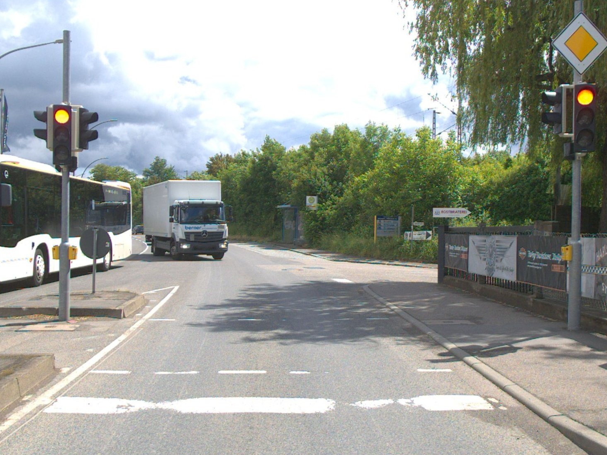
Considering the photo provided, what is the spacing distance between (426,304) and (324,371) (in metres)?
5.79

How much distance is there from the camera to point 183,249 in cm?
2980

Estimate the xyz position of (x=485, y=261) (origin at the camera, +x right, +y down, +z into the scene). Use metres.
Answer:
(3.80, 0.69, 14.02)

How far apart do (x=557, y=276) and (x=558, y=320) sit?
0.84 meters

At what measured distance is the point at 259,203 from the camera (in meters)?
62.4

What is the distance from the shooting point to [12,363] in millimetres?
6391

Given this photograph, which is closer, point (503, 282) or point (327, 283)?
point (503, 282)

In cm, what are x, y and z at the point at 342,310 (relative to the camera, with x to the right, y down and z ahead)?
(69, 140, 1193)

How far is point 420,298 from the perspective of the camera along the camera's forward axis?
13.5 meters

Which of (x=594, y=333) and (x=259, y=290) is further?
(x=259, y=290)

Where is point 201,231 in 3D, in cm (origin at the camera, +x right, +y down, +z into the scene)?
(-458, 17, 2998)

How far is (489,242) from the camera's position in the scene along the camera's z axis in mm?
13771

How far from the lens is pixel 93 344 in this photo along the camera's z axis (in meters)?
8.55

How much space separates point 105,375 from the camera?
6.75m

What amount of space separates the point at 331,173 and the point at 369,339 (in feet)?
127

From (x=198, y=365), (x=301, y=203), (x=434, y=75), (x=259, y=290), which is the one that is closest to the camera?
(x=198, y=365)

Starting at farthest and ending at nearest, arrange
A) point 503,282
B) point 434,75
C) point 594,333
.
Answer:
1. point 434,75
2. point 503,282
3. point 594,333

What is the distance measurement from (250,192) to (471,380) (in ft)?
187

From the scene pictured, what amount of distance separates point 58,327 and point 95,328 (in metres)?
0.52

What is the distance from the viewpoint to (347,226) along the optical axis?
1693 inches

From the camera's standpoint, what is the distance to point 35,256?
16.3m

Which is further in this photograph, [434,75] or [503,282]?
[434,75]

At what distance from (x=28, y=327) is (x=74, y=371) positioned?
3424 millimetres
